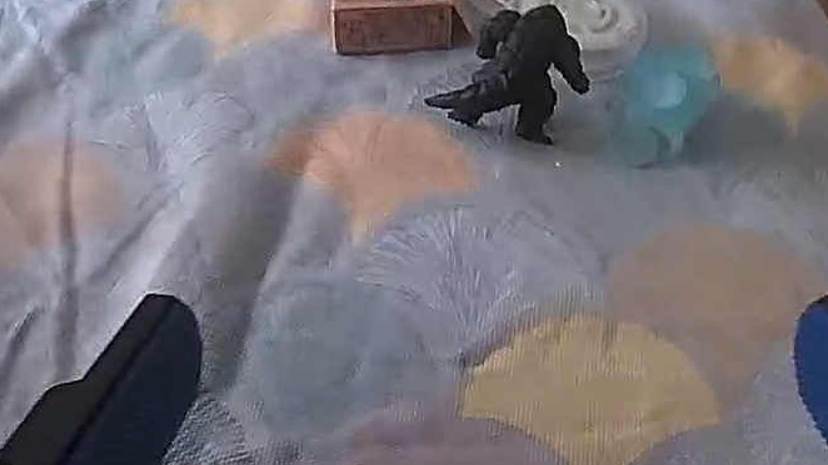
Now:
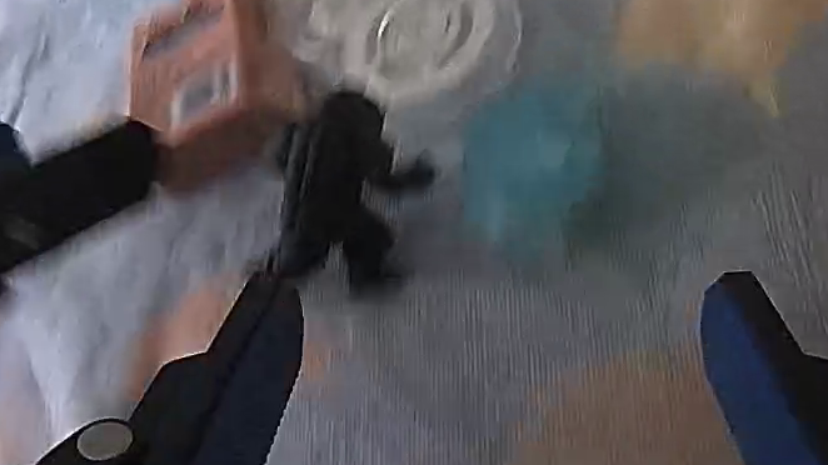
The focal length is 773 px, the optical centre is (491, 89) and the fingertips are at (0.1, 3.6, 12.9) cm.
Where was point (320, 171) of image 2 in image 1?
[528, 47]
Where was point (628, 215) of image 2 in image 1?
[707, 150]
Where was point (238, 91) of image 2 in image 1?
out of view
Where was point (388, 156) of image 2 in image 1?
[572, 58]
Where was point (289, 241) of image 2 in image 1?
[493, 82]
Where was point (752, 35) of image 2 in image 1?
[787, 93]
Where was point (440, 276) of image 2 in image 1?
[572, 151]
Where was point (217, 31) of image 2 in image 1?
out of view
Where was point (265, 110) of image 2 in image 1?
[456, 15]
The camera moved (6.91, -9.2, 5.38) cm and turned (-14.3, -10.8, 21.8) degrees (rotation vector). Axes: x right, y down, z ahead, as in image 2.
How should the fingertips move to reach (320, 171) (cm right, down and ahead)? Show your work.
Match in image 1: (528, 47)
Lens distortion: small
Without the rotation = (528, 47) rotated by (14.3, 10.8, -21.8) degrees = (621, -194)
Shift in y = -194 - 171 = -365 px
Pixels from centre = -194 - 89 = -283 px
Depth = (focal length · move down - pixels from centre · move ahead) / shift = (773 · (-9.2) - (-283) · 5.38) / (-365) = (-7111.6 - (-1522.54)) / (-365) = -5589.06 / (-365) = 15.3 cm
Right of the camera = (x - centre x) · depth / focal length = (320 - 491) · 15.3 / 773 = -3.4 cm
Down from the camera = (y - centre y) · depth / focal length = (171 - 89) · 15.3 / 773 = 1.6 cm
From the fingertips = (right, down, depth) - fingertips = (-3.4, 1.6, 15.3) - (0.1, 3.6, 12.9) = (-3.5, -2.0, 2.4) cm
Would the fingertips close on that exact spot? no
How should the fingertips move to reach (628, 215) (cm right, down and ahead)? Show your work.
Match in image 1: (707, 150)
Lens distortion: small
Without the rotation = (707, 150) rotated by (14.3, 10.8, -21.8) degrees = (850, -167)
Shift in y = -167 - 215 = -382 px
Pixels from centre = -167 - 89 = -256 px
Depth = (focal length · move down - pixels from centre · move ahead) / shift = (773 · (-9.2) - (-256) · 5.38) / (-382) = (-7111.6 - (-1377.28)) / (-382) = -5734.32 / (-382) = 15.0 cm
Right of the camera = (x - centre x) · depth / focal length = (628 - 491) · 15.0 / 773 = 2.7 cm
Down from the camera = (y - centre y) · depth / focal length = (215 - 89) · 15.0 / 773 = 2.4 cm
From the fingertips = (right, down, depth) - fingertips = (2.7, 2.4, 15.0) - (0.1, 3.6, 12.9) = (2.6, -1.2, 2.1) cm
Would the fingertips close on that exact spot? no
